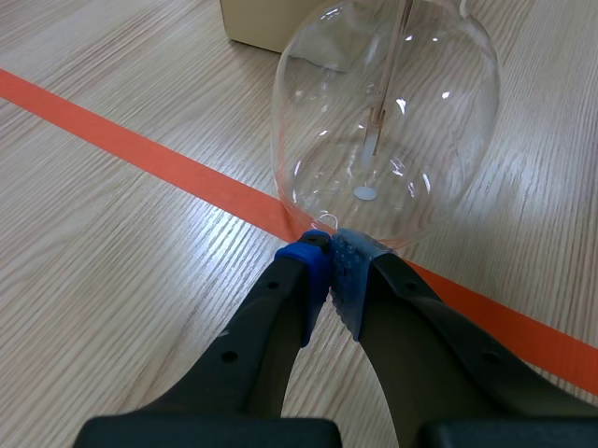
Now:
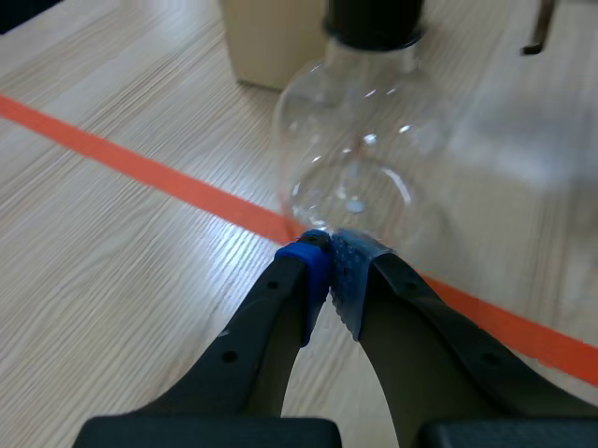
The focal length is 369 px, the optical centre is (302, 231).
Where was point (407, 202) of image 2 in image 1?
[427, 191]
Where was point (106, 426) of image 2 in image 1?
on the gripper
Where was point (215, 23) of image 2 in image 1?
out of view
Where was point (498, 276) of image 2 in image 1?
[533, 284]
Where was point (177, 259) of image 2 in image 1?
[149, 248]
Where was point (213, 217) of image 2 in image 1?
[195, 199]
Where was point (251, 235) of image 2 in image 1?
[241, 223]
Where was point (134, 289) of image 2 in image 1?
[94, 284]
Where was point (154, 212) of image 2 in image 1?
[124, 190]
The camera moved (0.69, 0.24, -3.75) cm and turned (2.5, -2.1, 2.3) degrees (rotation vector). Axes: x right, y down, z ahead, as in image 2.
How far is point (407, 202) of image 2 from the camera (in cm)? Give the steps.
Same point in image 1: (427, 191)
Lens distortion: small
Without the rotation = (427, 191) rotated by (-2.5, 2.1, -2.3) degrees = (440, 202)
Parallax in x = 440 - 407 = 33 px
Pixels from centre = 440 - 302 = 138 px
Depth = (focal length * move right - pixels from centre * move ahead) / parallax = (369 * 0.69 - 138 * (-3.75)) / 33 = (254.61 - (-517.5)) / 33 = 772.11 / 33 = 23.4 cm
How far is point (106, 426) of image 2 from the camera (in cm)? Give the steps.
Same point in image 1: it moves with the camera, so can't triangulate
Estimated depth ~ 4.7 cm
